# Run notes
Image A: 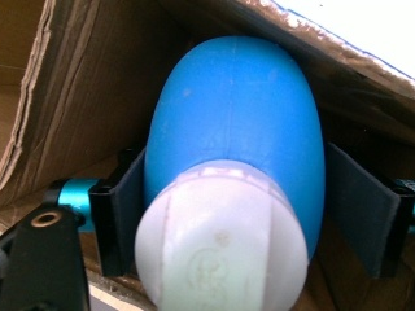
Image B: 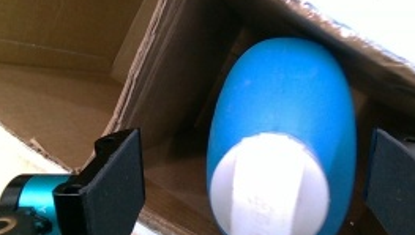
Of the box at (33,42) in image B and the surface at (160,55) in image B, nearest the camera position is the surface at (160,55) in image B.
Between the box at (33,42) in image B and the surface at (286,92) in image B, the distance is 16.8 cm.
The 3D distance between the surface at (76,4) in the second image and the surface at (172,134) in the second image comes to 10.7 cm.
